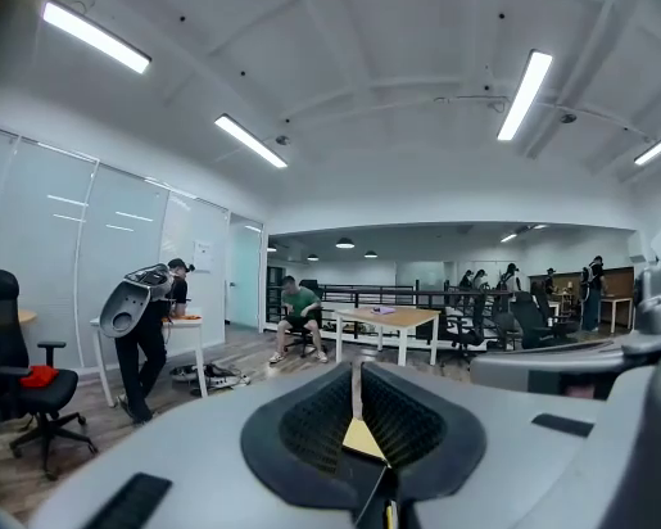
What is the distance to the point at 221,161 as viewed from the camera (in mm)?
2971

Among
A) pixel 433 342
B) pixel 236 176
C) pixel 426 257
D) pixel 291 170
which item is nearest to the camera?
pixel 433 342

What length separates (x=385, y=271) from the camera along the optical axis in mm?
4957

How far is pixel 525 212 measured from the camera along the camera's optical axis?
2104 mm

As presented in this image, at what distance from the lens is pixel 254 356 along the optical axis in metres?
2.534

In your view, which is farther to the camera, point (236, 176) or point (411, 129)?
point (236, 176)

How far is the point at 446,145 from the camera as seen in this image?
266.0 centimetres

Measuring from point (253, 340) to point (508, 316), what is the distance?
4076mm

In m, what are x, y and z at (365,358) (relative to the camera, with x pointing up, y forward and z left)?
(-1.294, 2.447, -0.453)

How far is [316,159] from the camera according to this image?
3.558 m

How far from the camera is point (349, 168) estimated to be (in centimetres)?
340.5

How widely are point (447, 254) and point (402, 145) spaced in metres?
3.179

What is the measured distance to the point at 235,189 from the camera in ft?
10.837

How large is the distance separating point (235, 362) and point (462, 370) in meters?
2.830

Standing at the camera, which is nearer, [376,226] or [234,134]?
[234,134]

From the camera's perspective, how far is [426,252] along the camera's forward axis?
485.9 centimetres

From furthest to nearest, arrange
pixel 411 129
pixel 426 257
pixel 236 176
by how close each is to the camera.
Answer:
pixel 426 257 → pixel 236 176 → pixel 411 129

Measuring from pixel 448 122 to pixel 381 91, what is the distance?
1.117 metres

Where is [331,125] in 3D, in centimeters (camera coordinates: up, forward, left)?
(219.2, 270.4, 2.8)

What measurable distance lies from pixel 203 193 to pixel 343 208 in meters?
2.345

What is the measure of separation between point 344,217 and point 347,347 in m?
2.232

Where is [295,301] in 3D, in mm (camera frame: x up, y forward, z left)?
(-523, 2760, 503)

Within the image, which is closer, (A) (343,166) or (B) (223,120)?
(B) (223,120)
